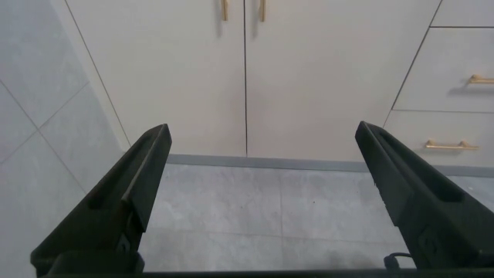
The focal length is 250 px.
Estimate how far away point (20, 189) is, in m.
0.51
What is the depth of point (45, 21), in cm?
55.5
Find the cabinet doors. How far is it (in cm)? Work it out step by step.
Location: (324, 78)
Endpoints: (247, 80), (402, 80)
Apparent size = 402 - 247 = 155 px
Real size ~ 40.1 cm
Depth = focal length * real size / apparent size = 250 * 40.1 / 155 = 64.7 cm
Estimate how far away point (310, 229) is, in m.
0.80
